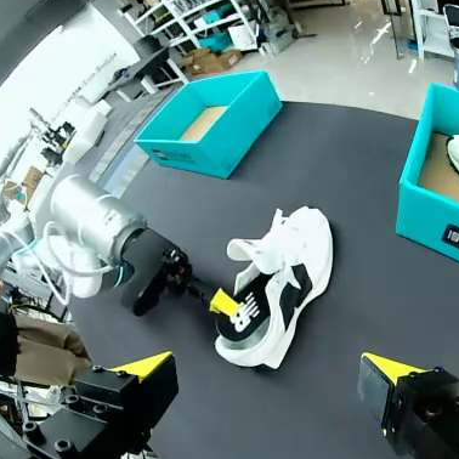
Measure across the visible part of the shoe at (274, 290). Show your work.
True size ~ 23.0 cm
Endpoints: (264, 364), (285, 217)
Size in pixels = sqrt((285 - 264)**2 + (364 - 217)**2) = 148 px
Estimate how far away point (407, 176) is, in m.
0.29
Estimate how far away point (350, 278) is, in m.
0.42
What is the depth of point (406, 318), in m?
0.36
